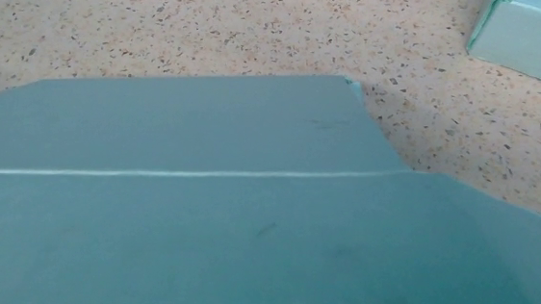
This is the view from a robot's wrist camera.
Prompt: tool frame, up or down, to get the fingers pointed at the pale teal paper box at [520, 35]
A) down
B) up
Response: B

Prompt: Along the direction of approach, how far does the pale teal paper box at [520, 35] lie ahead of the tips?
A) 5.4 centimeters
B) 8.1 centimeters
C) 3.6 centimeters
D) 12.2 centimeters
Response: D

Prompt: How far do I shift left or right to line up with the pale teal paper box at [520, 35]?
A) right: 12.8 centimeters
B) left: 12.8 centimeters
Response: A

